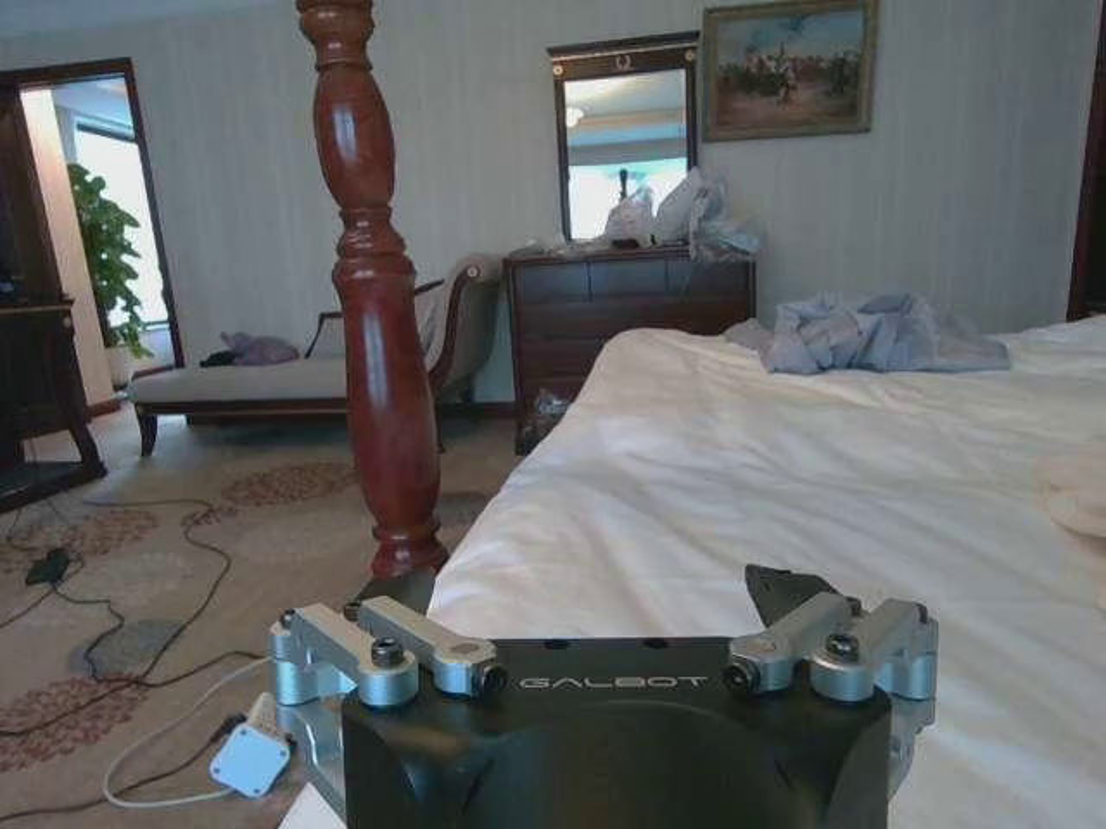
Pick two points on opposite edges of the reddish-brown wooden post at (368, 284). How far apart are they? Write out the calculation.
Physical size ~ 7.9 cm
Edges: (337, 288), (413, 279)
Size in the image = sqrt((413 - 337)**2 + (288 - 279)**2) = 77 px
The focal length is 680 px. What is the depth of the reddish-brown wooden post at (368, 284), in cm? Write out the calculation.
Distance = focal length * physical size / size in the image = 680 * 7.9 / 77 = 69.8 cm
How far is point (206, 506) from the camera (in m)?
2.563
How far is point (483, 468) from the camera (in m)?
2.865
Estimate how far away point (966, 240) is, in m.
3.318
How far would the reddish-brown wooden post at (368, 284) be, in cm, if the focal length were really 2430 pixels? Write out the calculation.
Distance = focal length * physical size / size in the image = 2430 * 7.9 / 77 = 249.3 cm
